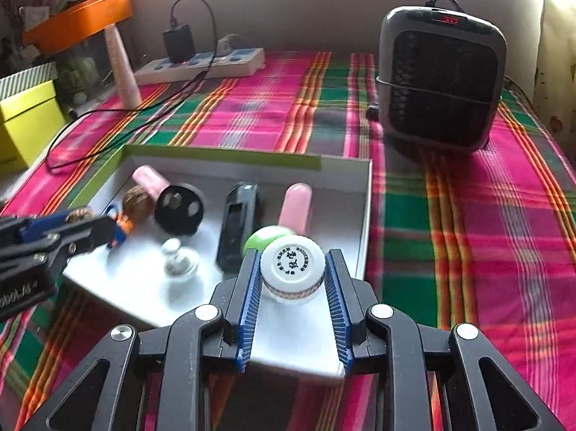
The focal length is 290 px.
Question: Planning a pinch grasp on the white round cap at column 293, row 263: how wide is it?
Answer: Approximately 2.5 centimetres.

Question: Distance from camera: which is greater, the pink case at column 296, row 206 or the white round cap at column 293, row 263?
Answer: The pink case.

